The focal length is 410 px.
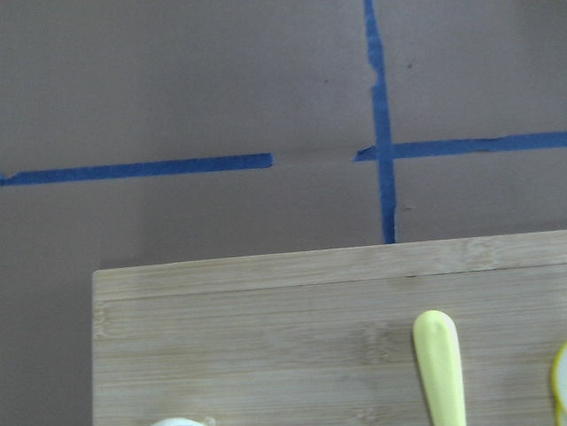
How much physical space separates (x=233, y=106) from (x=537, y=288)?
21.6cm

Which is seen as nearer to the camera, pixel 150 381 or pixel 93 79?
pixel 150 381

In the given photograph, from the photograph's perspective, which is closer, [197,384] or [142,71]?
[197,384]

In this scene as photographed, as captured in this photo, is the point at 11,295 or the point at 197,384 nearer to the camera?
the point at 197,384

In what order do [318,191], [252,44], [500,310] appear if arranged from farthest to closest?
[252,44] → [318,191] → [500,310]

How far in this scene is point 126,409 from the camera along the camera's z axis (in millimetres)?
240

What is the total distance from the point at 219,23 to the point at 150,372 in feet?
0.777

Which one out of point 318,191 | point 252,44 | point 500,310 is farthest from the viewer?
point 252,44

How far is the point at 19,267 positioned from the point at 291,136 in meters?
0.208

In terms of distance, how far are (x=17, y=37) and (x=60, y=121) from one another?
0.082 meters

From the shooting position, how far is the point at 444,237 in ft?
0.820

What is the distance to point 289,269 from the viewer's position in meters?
0.242

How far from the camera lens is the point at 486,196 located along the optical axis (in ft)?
0.822

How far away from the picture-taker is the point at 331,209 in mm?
261

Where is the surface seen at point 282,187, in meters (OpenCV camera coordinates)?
(-0.002, -0.016, 0.268)

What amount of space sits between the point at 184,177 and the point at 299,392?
15.4 cm

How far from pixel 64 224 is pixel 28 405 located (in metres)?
0.120

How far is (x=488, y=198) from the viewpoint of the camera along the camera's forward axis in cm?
25.0

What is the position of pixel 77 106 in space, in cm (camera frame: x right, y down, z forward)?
(-15.0, -7.6, 29.7)

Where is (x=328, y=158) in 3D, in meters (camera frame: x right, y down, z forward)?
(0.028, -0.035, 0.267)

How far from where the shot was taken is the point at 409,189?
0.844ft

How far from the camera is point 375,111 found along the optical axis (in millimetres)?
268

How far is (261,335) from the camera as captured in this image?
0.777 feet
